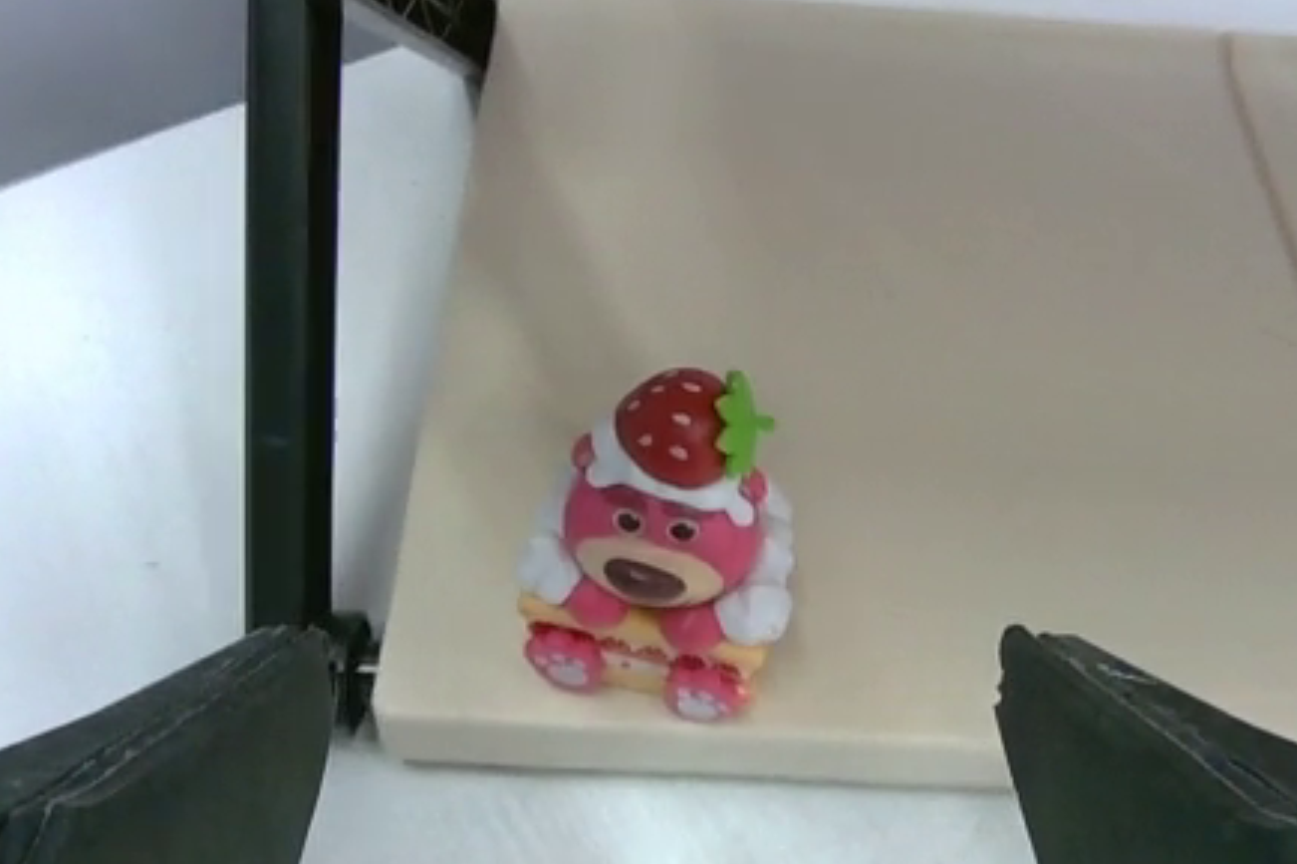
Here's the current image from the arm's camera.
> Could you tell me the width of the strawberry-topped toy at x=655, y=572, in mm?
about 51 millimeters
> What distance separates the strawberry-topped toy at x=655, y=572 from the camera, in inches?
about 8.3 inches
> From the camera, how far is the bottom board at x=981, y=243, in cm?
about 31.2 centimeters
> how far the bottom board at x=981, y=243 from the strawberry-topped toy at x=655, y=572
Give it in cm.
about 15.4 centimeters
